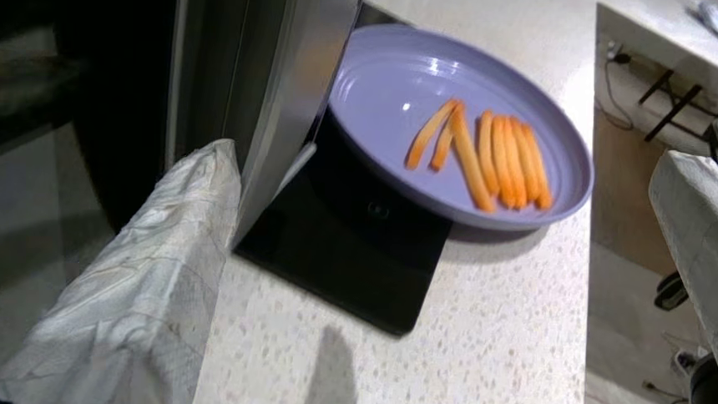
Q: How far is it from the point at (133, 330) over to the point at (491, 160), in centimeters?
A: 31.0 cm
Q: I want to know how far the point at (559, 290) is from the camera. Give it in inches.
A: 12.7 in
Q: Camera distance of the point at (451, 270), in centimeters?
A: 30.5 cm
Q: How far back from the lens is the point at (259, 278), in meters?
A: 0.264 m
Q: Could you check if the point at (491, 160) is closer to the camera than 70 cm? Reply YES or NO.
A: YES
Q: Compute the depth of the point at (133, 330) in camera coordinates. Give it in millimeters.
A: 76 mm
